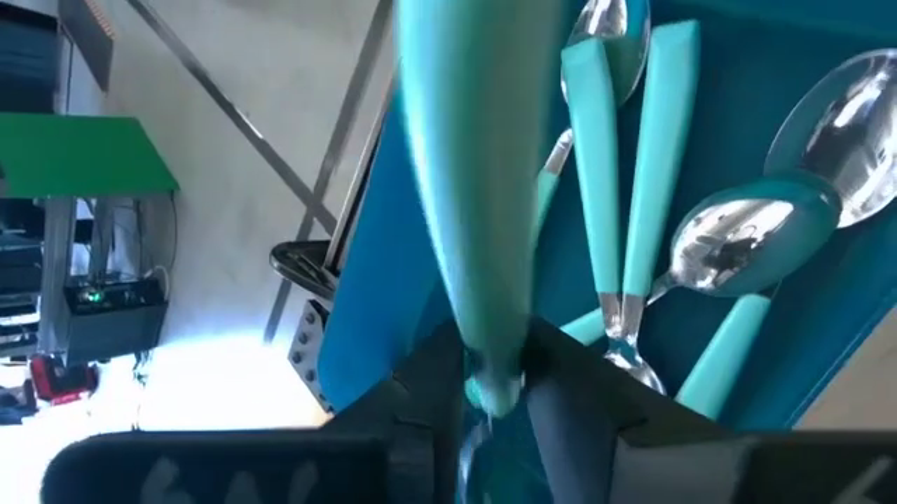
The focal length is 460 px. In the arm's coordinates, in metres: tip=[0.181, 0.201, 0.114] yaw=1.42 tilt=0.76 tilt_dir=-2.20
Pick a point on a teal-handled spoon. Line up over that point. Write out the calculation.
Teal-handled spoon: at (463, 167)
Where the gripper would land: (641, 296)
Error right in the picture ≈ 0.023 m (measured parallel to the ground, though from here the point appears left of the landing spot)
Error up in the picture ≈ 0.033 m
Picture right, in the arm's axes = (cos(yaw), sin(yaw)) = (cos(1.42), sin(1.42)) = (0.150, 0.989)
Picture up, in the arm's axes = (-sin(yaw), cos(yaw)) = (-0.989, 0.150)
Move = error right × picture right + error up × picture up = 0.023 × (0.150, 0.989) + 0.033 × (-0.989, 0.150) = (-0.029, 0.028) m
Target = tip + move = (0.181, 0.201) + (-0.029, 0.028) = (0.152, 0.229) m
Length of the move = √((-0.029)² + 0.028²) = 0.040 m
Lined up before the move (within 0.02 m)? 0.040 ≥ 0.02, so no
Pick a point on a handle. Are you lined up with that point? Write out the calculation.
Handle: at (489, 356)
Where the gripper would land: (641, 296)
Error right in the picture ≈ 0.011 m (measured parallel to the ground, though from here the point appears left of the landing spot)
Error up in the picture ≈ 0.000 m
Picture right, in the arm's axes = (cos(yaw), sin(yaw)) = (cos(1.42), sin(1.42)) = (0.150, 0.989)
Picture up, in the arm's axes = (-sin(yaw), cos(yaw)) = (-0.989, 0.150)
Move = error right × picture right + error up × picture up = 0.011 × (0.150, 0.989) + 0.000 × (-0.989, 0.150) = (0.002, 0.011) m
Target = tip + move = (0.181, 0.201) + (0.002, 0.011) = (0.183, 0.212) m
Length of the move = √(0.002² + 0.011²) = 0.011 m
Lined up (within 0.02 m)? 0.011 < 0.02, so yes
